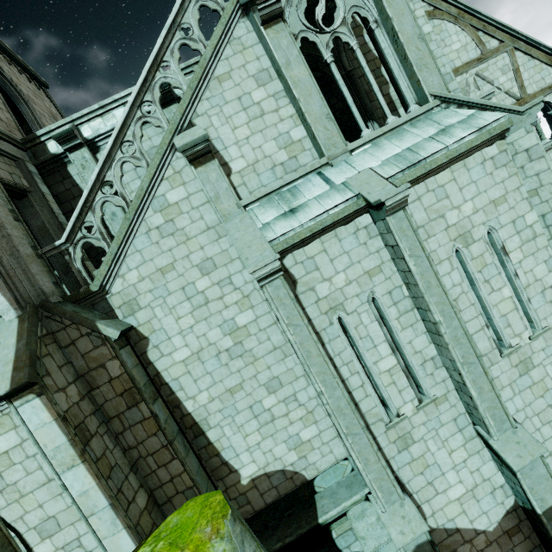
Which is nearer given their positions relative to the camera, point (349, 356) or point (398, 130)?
point (349, 356)

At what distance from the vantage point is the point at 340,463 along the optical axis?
7.96 meters

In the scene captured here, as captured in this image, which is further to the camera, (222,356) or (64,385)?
(222,356)

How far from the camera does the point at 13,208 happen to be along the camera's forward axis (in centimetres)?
692

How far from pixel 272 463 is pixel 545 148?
1585 centimetres

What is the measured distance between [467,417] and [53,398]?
9.34 metres

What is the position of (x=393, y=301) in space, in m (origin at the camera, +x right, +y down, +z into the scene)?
(2.86, 0.62, 6.70)

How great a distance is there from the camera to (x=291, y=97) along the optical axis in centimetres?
719

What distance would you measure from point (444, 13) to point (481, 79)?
299cm

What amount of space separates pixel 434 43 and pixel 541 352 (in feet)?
36.9

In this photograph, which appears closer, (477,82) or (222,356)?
(222,356)

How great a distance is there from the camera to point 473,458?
6.89 metres

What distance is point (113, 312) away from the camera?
7008 mm

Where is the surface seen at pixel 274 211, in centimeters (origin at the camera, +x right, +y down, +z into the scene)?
(-3, -154, 660)

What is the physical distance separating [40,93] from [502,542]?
23.5 m

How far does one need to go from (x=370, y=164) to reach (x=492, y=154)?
310 cm

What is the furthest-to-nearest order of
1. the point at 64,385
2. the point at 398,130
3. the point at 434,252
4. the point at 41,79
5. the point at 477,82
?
the point at 41,79, the point at 477,82, the point at 398,130, the point at 434,252, the point at 64,385

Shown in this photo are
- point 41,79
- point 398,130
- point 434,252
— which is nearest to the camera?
point 434,252

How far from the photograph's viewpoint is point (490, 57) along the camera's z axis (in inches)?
442

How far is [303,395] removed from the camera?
24.8ft

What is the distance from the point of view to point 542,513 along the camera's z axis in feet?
20.3

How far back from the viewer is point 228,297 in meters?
7.29

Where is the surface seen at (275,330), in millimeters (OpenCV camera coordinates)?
(-12, 1477, 7445)
